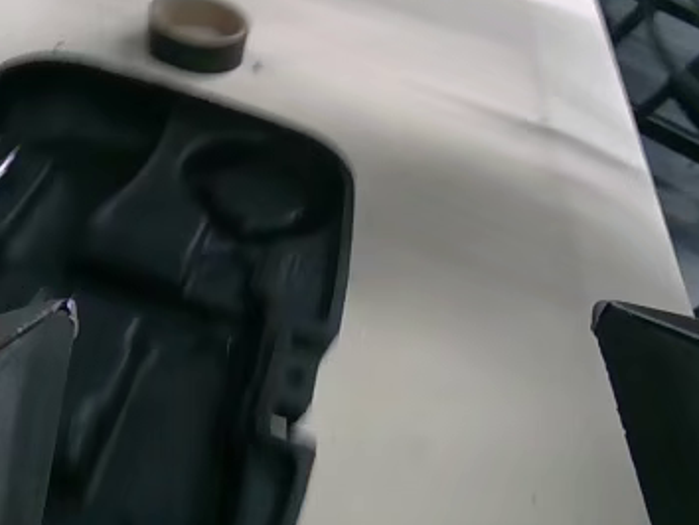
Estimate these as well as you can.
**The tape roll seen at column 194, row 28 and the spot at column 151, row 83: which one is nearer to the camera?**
The spot at column 151, row 83.

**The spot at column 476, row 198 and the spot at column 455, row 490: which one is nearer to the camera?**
The spot at column 455, row 490.

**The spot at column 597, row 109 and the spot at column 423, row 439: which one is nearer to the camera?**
The spot at column 423, row 439.

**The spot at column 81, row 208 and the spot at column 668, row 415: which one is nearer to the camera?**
The spot at column 668, row 415.

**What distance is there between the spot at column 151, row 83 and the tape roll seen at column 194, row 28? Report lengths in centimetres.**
10.1 cm.

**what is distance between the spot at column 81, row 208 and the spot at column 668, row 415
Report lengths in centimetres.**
19.2 cm.

